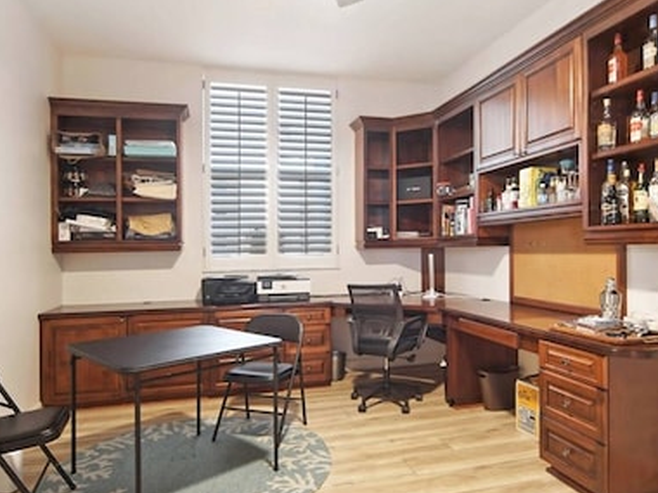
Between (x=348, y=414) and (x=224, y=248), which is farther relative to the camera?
(x=224, y=248)

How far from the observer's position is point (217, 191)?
16.4ft

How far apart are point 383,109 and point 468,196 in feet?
5.37

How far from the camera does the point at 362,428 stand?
359 centimetres

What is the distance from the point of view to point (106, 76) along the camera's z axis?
476 centimetres

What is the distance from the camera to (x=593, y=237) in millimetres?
2772

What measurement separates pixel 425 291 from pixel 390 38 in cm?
259

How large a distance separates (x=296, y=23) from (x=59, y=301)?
3232mm

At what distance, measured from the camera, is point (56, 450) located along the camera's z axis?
3.34 meters

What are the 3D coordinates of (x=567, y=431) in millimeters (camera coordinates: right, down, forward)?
(1298, 1005, 2651)

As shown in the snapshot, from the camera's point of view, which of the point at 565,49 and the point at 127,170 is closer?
the point at 565,49

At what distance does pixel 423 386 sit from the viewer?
4.54 metres

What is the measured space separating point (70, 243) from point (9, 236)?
0.89 meters

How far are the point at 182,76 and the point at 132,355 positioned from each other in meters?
3.23

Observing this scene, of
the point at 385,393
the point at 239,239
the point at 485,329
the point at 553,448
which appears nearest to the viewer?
the point at 553,448

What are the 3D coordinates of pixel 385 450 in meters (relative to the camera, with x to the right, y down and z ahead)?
(0.37, 1.31, 3.20)

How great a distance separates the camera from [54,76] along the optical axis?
448 cm

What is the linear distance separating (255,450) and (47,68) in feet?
11.7

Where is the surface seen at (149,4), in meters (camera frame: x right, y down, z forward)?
(-1.32, -1.80, 3.69)

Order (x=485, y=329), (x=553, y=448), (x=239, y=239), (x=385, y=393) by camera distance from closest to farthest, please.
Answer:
(x=553, y=448) < (x=485, y=329) < (x=385, y=393) < (x=239, y=239)

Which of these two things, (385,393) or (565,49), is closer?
(565,49)

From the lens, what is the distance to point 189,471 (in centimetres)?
298

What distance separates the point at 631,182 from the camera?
269 centimetres
